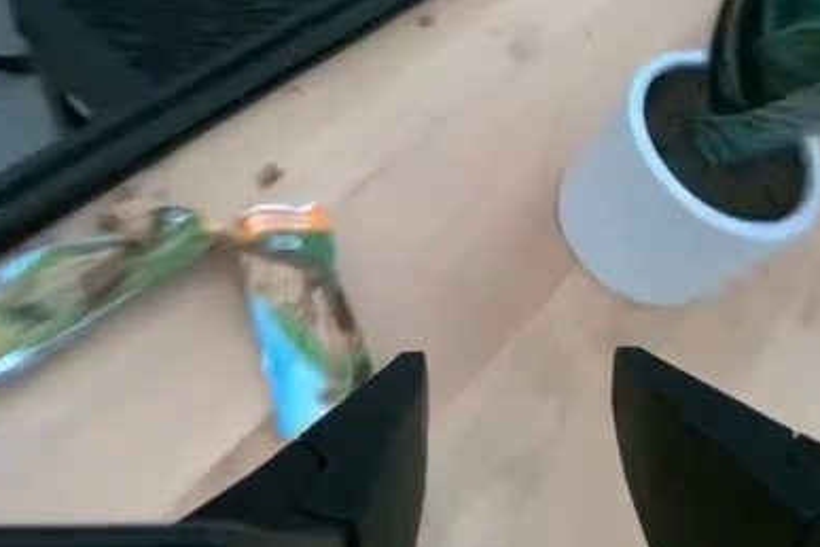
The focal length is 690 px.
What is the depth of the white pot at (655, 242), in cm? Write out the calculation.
True size: about 8.2 cm
Opposite edges: (604, 129), (765, 257)
Apparent size = sqrt((765 - 604)^2 + (257 - 129)^2) = 206 px
Depth = focal length * true size / apparent size = 690 * 8.2 / 206 = 27.5 cm
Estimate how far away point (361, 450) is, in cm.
7.2
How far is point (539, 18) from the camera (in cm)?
38.5
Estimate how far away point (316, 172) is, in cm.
30.5
